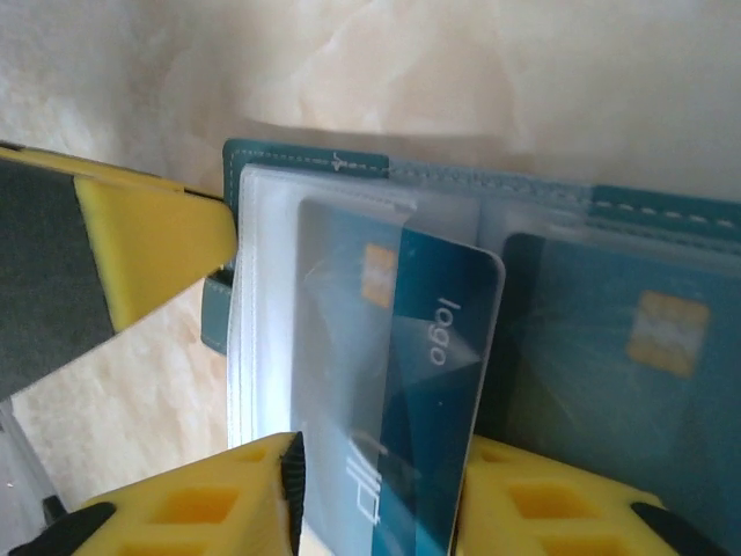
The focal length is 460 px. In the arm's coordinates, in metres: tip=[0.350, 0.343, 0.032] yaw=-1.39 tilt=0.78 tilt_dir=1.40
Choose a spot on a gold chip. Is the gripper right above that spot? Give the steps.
Gold chip: pixel (631, 348)
Spot straight below the gripper: (373, 455)
Gap right in the picture ~ 0.041 m
Gap up in the picture ~ 0.029 m
Picture right, in the arm's axes = (cos(yaw), sin(yaw)) = (cos(-1.39), sin(-1.39)) = (0.180, -0.984)
Picture up, in the arm's axes = (-sin(yaw), cos(yaw)) = (0.984, 0.180)
Move = gap right * picture right + gap up * picture up = 0.041 * (0.180, -0.984) + 0.029 * (0.984, 0.180) = (0.036, -0.035) m
New position = tip + move = (0.350, 0.343) + (0.036, -0.035) = (0.386, 0.308) m
Length of the move = sqrt(0.036**2 + (-0.035)**2) = 0.050 m
Lined up (within 0.02 m)? 0.050 >= 0.02, so no
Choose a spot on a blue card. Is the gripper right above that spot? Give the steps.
Blue card: pixel (434, 371)
Spot straight below the gripper: (373, 455)
Gap right in the picture ~ 0.014 m
Gap up in the picture ~ 0.022 m
Picture right, in the arm's axes = (cos(yaw), sin(yaw)) = (cos(-1.39), sin(-1.39)) = (0.180, -0.984)
Picture up, in the arm's axes = (-sin(yaw), cos(yaw)) = (0.984, 0.180)
Move = gap right * picture right + gap up * picture up = 0.014 * (0.180, -0.984) + 0.022 * (0.984, 0.180) = (0.024, -0.010) m
New position = tip + move = (0.350, 0.343) + (0.024, -0.010) = (0.374, 0.333) m
Length of the move = sqrt(0.024**2 + (-0.010)**2) = 0.026 m
Lined up (within 0.02 m)? 0.026 >= 0.02, so no
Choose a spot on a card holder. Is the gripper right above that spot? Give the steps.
Card holder: pixel (307, 162)
Spot straight below the gripper: (373, 455)
Gap right in the picture ~ -0.033 m
Gap up in the picture ~ 0.059 m
Picture right, in the arm's axes = (cos(yaw), sin(yaw)) = (cos(-1.39), sin(-1.39)) = (0.180, -0.984)
Picture up, in the arm's axes = (-sin(yaw), cos(yaw)) = (0.984, 0.180)
Move = gap right * picture right + gap up * picture up = -0.033 * (0.180, -0.984) + 0.059 * (0.984, 0.180) = (0.052, 0.043) m
New position = tip + move = (0.350, 0.343) + (0.052, 0.043) = (0.402, 0.386) m
Length of the move = sqrt(0.052**2 + 0.043**2) = 0.067 m
Lined up (within 0.02 m)? 0.067 >= 0.02, so no
